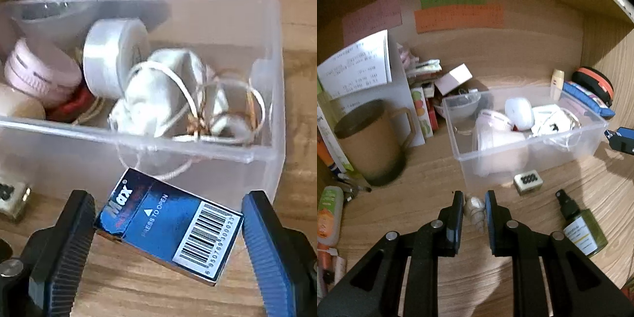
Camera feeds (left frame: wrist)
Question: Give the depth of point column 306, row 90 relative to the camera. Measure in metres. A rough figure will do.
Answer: 0.28 m or so.

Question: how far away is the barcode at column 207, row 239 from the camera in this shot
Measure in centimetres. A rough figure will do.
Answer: Close to 12 cm.

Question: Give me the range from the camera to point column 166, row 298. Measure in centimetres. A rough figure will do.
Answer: Around 18 cm.

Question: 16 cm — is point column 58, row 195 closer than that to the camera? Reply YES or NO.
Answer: NO

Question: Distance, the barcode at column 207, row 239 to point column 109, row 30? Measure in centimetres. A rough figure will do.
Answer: I get 19 cm.

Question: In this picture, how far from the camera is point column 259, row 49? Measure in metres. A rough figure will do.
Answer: 0.27 m.

